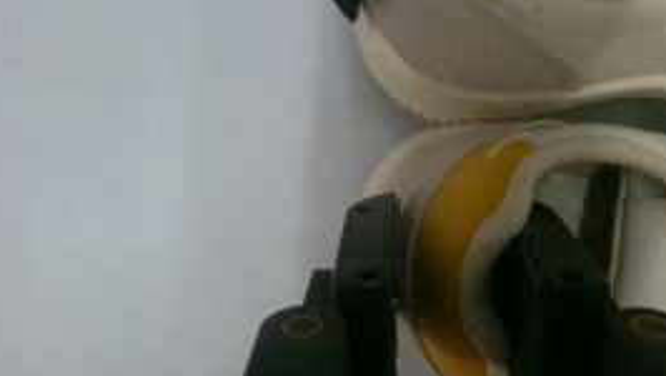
Not the pixel distance, the real one: how far is pixel (111, 332) from pixel (406, 131)? I need it in millimeters. Tell me briefly.
Roughly 92 mm.
Is the gap between the camera and pixel (552, 149) smaller than 140 mm? Write 1 for yes and 0 for no.
1
the depth at pixel (111, 332)? I need it in millimeters. Tell me briefly.
It's roughly 139 mm from the lens.
Say the depth of pixel (406, 131). I need it in millimeters. Tell me briefly.
I'd say 153 mm.
